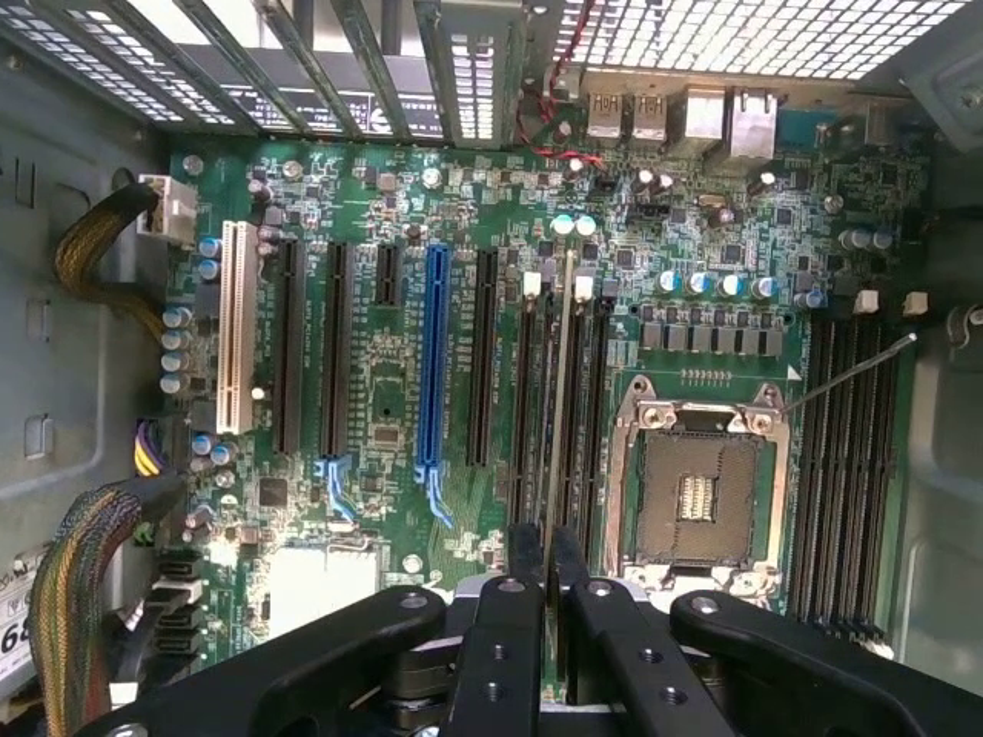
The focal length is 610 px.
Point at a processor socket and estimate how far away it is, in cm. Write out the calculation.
Pixel: (695, 492)
Endpoints: (610, 475), (784, 489)
Apparent span = sqrt((784 - 610)^2 + (489 - 475)^2) = 175 px
True span ≈ 7.7 cm
Depth = focal length * true span / apparent span = 610 * 7.7 / 175 = 26.8 cm
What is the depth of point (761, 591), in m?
0.260
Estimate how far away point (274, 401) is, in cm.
24.7
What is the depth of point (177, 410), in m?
0.252
